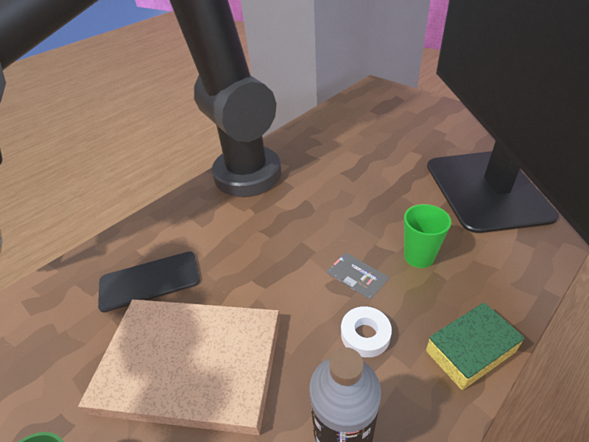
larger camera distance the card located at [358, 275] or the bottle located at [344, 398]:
The card.
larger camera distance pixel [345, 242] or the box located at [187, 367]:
Pixel [345, 242].
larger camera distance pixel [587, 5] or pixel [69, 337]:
Pixel [69, 337].
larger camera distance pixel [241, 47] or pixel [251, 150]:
Pixel [251, 150].
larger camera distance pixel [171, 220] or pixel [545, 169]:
Pixel [171, 220].
